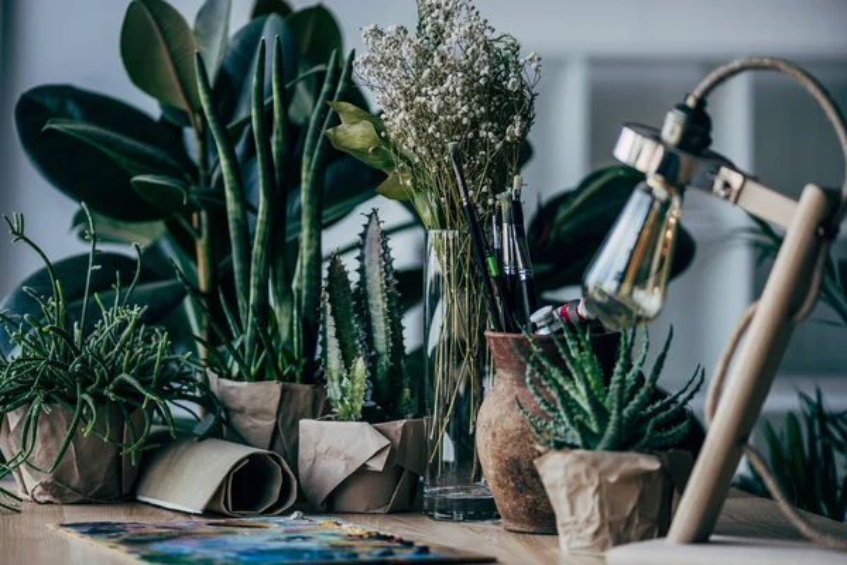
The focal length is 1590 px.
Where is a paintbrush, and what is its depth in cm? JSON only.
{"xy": [479, 243], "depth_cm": 142.3}
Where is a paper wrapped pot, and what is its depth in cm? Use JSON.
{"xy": [611, 495], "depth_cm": 124.5}
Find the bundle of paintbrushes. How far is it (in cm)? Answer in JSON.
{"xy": [500, 253], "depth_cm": 144.2}
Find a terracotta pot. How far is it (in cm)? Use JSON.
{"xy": [517, 432], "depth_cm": 134.3}
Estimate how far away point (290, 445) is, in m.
1.556
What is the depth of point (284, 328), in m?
1.629
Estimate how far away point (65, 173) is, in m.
1.948
